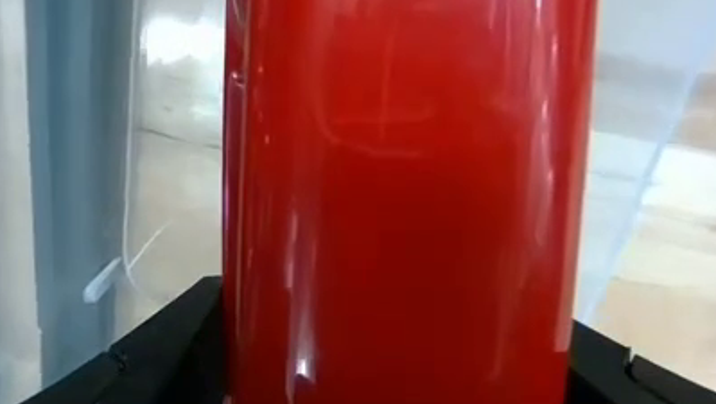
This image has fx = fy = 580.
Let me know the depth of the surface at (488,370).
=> 6.7 centimeters
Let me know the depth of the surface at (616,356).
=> 7.8 centimeters
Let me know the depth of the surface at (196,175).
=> 18.4 centimeters
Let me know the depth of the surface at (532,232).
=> 6.6 centimeters
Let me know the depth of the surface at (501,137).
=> 6.4 centimeters
